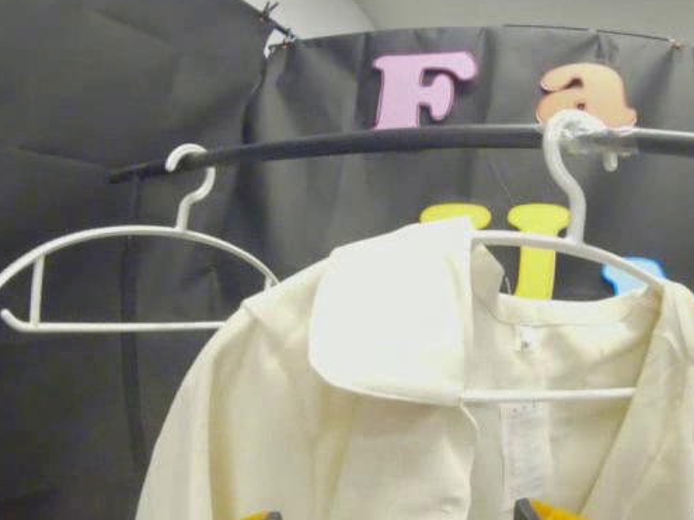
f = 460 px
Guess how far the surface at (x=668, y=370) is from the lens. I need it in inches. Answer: Roughly 10.0 inches.
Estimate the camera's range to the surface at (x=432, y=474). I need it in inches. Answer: Roughly 7.1 inches.
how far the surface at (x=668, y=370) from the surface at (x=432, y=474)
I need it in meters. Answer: Roughly 0.209 meters.
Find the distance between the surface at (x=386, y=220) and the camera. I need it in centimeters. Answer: Roughly 107.8 centimeters.
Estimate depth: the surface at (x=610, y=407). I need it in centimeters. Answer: Roughly 28.0 centimeters.
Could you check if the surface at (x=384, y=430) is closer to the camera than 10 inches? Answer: Yes.
